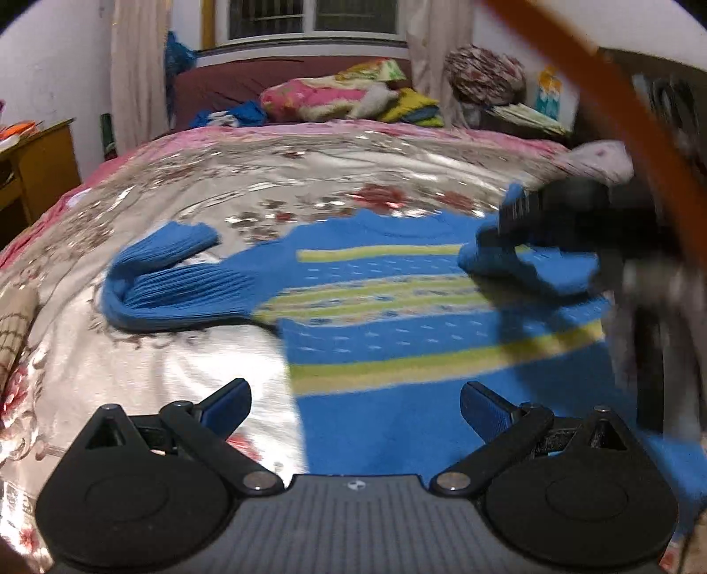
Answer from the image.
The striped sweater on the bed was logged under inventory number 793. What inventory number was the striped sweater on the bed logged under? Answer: The striped sweater was logged under inventory number 793.
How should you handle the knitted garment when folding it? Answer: Grip the fabric gently and fold it without pulling hard, so the knit doesn't stretch or snag.
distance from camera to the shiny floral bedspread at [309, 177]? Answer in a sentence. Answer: I'd say 55.3 cm.
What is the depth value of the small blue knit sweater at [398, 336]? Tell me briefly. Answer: Maybe 24.4 cm.
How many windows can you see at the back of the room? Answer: One window
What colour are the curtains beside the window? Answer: Beige
